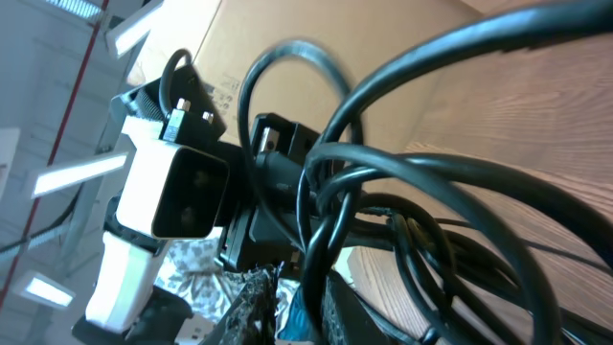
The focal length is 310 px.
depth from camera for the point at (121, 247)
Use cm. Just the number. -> 31.0
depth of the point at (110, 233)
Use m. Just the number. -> 0.298
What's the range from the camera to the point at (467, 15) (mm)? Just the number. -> 873
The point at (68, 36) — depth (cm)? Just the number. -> 332.3
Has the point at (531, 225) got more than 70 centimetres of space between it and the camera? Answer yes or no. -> no
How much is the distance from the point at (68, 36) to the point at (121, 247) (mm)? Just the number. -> 4119
